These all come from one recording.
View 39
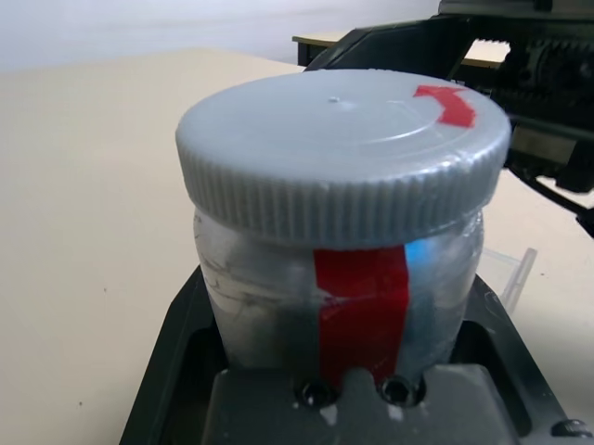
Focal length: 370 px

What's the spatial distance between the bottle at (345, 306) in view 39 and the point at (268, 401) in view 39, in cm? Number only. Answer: 2.0
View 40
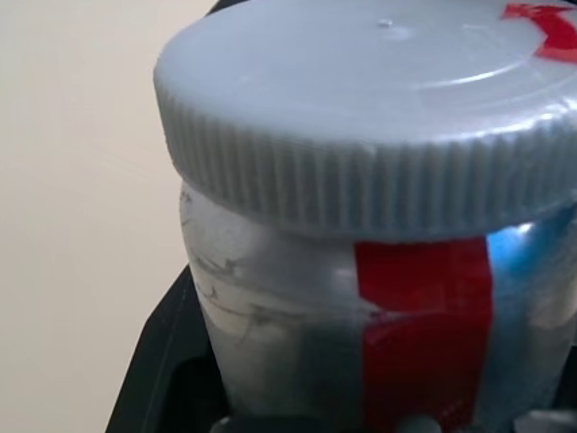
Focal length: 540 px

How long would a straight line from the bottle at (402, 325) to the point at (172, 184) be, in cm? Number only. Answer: 29.6
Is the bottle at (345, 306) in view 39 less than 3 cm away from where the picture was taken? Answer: no
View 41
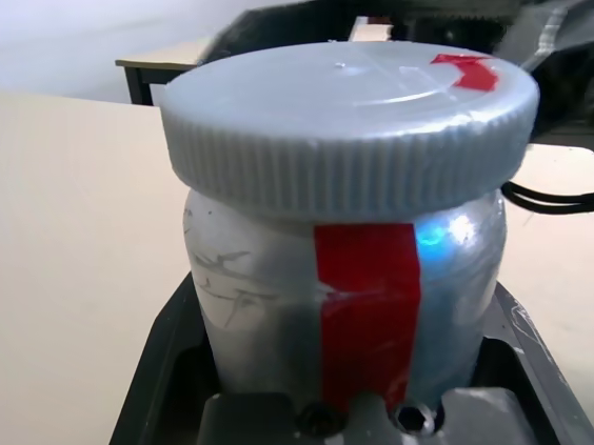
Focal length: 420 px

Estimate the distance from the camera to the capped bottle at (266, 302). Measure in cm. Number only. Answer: 6.2
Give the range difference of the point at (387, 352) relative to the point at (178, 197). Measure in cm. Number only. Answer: -32.9
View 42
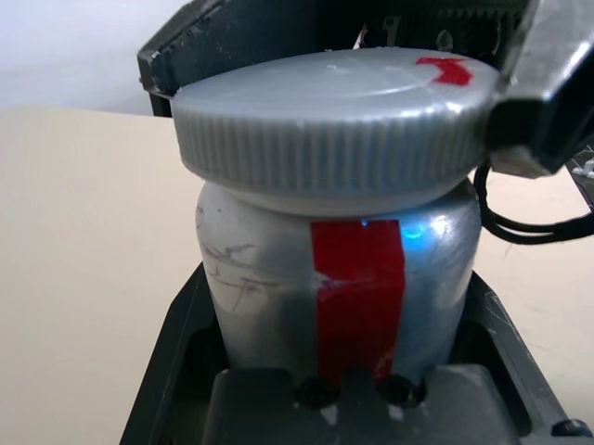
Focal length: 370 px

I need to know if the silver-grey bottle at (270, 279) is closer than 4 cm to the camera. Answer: no
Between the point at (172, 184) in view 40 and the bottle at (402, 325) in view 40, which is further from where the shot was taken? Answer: point at (172, 184) in view 40
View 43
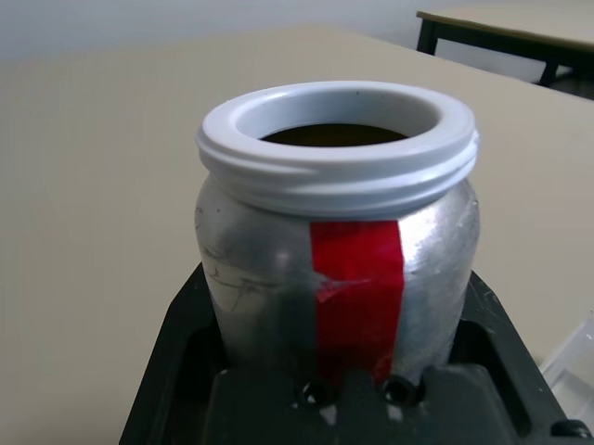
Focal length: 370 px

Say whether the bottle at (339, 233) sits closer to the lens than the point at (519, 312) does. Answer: yes
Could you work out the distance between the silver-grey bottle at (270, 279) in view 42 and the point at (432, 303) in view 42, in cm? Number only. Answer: 2.9
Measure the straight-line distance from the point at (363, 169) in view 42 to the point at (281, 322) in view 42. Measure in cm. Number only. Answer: 3.1
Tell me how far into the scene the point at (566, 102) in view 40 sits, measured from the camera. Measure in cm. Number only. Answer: 5.1
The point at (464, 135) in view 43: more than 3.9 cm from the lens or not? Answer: yes
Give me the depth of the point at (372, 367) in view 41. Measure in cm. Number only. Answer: 6.4
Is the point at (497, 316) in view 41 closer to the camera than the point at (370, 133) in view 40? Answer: no
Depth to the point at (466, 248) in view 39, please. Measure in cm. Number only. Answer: 6.4
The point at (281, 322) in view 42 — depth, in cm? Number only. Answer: 6.5
